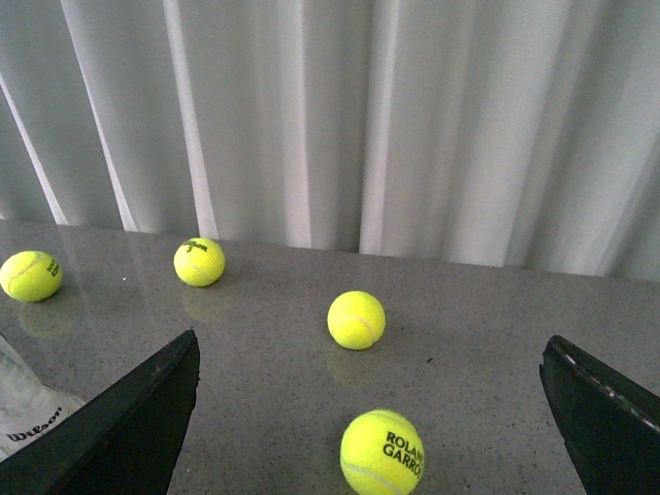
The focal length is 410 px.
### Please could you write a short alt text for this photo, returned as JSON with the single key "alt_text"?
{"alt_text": "Four yellow-green tennis balls on a dark grey surface before a pale curtain, with black gripper fingers at the lower corners"}

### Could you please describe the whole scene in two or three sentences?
Four yellow-green tennis balls are spread over a dark grey, speckled surface, and the nearest one has black lettering on it. A pale, pleated curtain hangs behind them. Two dark gripper fingers reach in from the lower left and lower right, and a whitish, translucent item with dark print is partly visible at the left edge.

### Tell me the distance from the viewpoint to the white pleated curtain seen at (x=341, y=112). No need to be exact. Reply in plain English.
From the lens, the white pleated curtain seen at (x=341, y=112) is about 583 mm away.

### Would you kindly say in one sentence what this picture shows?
It shows four tennis balls on a dark speckled surface in front of a light pleated curtain, seen between the two dark fingers of a gripper.

